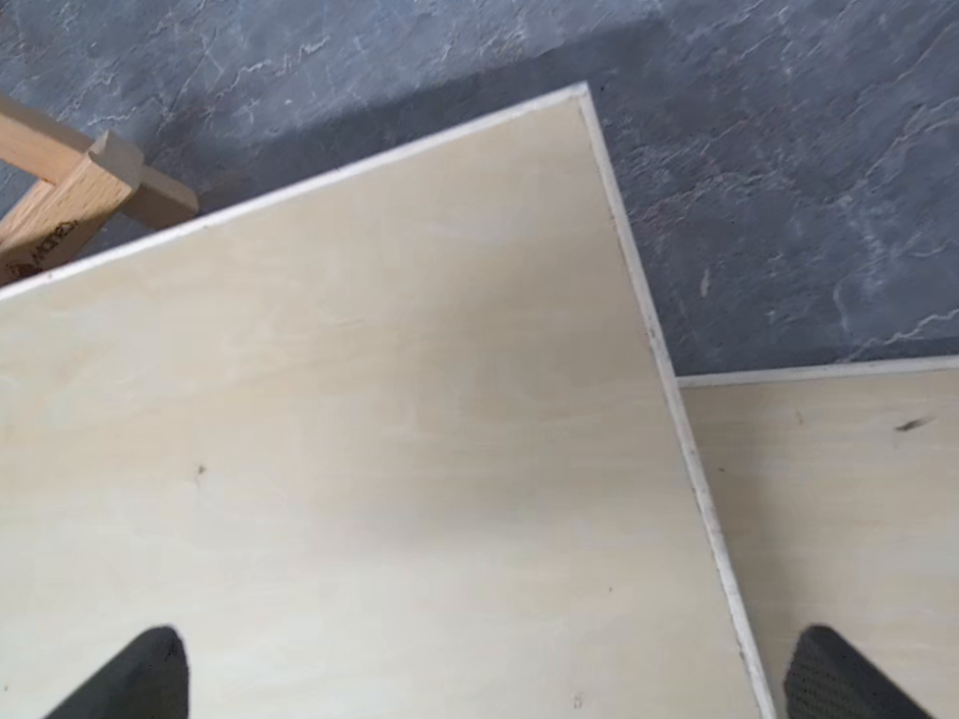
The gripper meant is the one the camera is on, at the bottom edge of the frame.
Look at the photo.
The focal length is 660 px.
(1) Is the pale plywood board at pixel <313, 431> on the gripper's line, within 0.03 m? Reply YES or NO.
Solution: NO
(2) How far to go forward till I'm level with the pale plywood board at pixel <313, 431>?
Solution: 8.1 cm along the approach axis.
